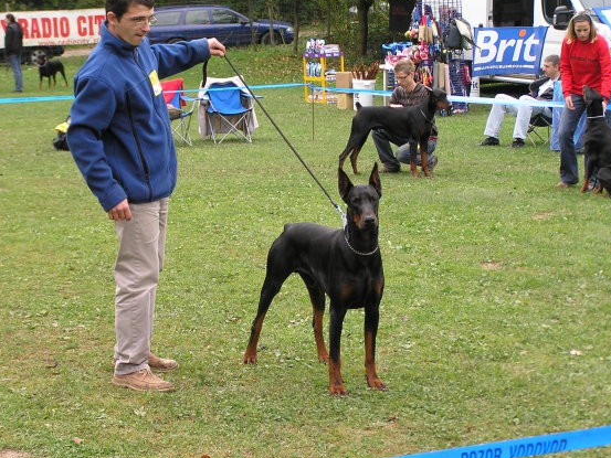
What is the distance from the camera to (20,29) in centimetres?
2590

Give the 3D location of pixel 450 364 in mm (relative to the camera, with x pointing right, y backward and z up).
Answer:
(813, -5184, -763)

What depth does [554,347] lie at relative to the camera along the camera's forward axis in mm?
5373

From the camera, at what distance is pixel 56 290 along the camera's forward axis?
704cm

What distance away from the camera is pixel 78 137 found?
14.7ft

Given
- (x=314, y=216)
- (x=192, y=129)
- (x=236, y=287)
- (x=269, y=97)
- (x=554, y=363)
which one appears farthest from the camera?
(x=269, y=97)

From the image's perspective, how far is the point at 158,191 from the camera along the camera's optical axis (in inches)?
187

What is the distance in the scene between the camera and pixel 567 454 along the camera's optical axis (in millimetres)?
3963

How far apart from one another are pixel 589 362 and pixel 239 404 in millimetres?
1930

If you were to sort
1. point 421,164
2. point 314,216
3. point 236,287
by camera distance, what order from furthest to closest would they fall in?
point 421,164 → point 314,216 → point 236,287

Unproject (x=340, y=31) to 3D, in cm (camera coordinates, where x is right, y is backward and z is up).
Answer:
(112, -2941, 628)

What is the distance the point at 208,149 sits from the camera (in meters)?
14.6

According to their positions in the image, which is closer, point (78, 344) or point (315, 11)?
point (78, 344)

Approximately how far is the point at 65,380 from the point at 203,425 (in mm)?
1068

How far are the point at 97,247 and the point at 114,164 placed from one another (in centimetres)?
384

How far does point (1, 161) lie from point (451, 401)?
10.6 metres

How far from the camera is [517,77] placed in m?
17.8

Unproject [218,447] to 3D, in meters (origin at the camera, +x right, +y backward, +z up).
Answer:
(-0.40, -4.24, -1.01)

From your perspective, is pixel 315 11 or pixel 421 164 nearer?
pixel 421 164

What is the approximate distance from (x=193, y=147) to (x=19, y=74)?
12411mm

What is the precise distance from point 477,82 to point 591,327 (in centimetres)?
1278

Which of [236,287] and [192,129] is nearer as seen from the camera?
[236,287]

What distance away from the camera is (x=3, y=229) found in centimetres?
924
